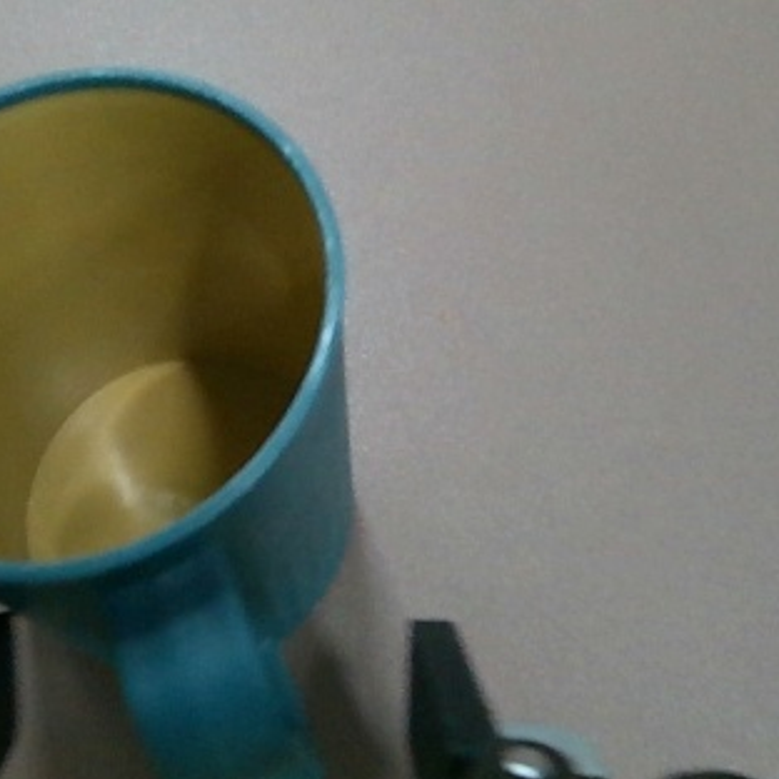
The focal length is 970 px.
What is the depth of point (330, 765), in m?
0.190
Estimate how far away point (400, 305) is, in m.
0.239
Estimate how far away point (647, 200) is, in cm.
24.6
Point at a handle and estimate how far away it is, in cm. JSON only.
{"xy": [210, 692], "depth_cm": 12.0}
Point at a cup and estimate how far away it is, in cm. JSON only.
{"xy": [61, 330], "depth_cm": 20.3}
